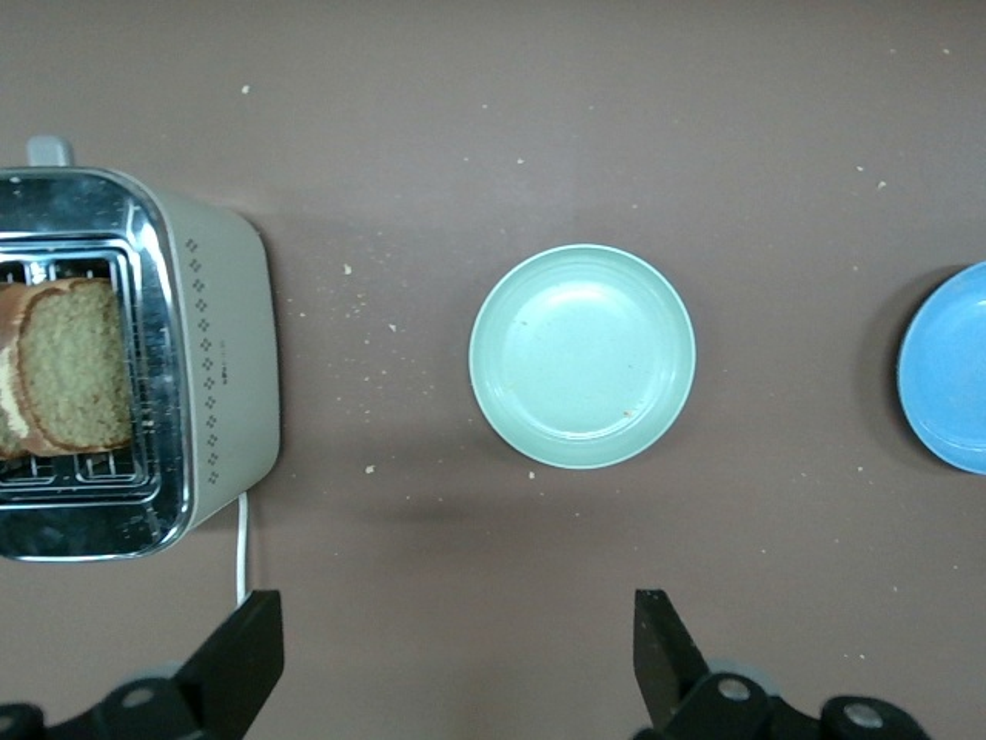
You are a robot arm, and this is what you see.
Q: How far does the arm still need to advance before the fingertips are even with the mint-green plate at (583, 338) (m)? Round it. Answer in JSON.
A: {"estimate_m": 0.38}
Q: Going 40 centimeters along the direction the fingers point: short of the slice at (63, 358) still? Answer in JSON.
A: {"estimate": false}
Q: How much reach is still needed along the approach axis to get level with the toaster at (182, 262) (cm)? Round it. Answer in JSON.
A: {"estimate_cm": 22}
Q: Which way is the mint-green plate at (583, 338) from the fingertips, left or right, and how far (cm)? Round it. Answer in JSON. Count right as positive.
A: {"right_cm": 9}
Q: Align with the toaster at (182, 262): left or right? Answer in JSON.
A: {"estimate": "left"}
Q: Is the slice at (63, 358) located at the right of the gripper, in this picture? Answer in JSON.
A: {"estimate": false}
